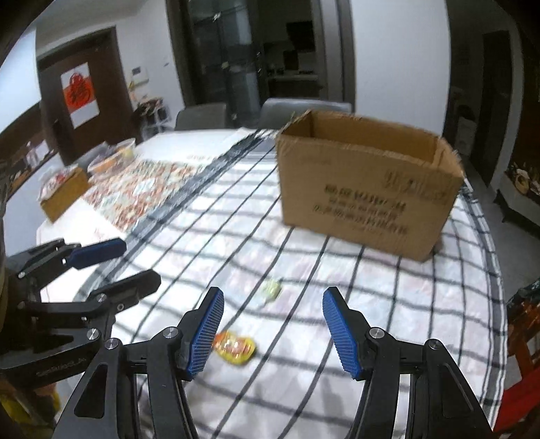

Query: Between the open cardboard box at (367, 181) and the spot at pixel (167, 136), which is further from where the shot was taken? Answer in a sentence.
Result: The spot at pixel (167, 136) is farther.
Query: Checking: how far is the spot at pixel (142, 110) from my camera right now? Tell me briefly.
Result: 172.3 cm or so.
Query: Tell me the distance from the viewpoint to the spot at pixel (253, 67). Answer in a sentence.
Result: That's 138.0 cm.
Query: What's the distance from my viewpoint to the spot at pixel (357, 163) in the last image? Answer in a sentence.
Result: It's about 21.5 cm away.
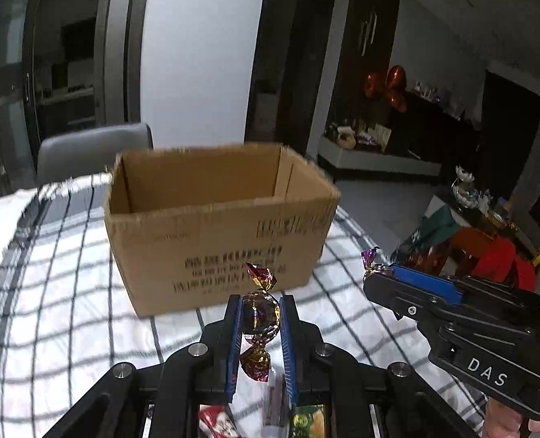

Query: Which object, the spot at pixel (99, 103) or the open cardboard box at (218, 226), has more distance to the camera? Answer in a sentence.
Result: The farther one is the spot at pixel (99, 103).
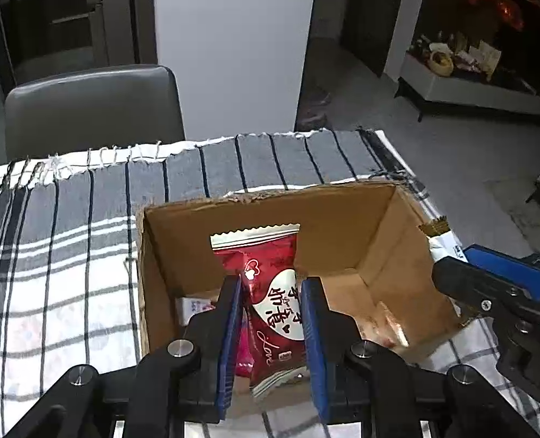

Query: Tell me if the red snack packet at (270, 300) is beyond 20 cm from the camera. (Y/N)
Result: N
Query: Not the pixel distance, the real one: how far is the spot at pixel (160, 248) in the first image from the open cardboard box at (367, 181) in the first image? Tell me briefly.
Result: Around 33.9 cm, point to point.
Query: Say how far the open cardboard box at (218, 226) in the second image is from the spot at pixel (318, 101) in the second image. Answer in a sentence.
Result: That's roughly 271.9 cm.
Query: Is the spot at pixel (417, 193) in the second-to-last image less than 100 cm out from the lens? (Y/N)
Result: N
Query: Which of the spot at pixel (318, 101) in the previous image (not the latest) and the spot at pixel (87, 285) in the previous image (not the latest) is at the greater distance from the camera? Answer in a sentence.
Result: I'd go with the spot at pixel (318, 101) in the previous image (not the latest).
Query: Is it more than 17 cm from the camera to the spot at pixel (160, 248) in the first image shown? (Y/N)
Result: Y
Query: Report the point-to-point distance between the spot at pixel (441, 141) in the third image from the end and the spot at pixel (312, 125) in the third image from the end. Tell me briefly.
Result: Somewhere around 22.4 cm.
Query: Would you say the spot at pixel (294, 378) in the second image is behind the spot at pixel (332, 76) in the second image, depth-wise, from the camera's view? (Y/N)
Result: N
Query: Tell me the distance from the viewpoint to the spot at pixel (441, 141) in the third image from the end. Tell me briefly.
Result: 23.5 cm.
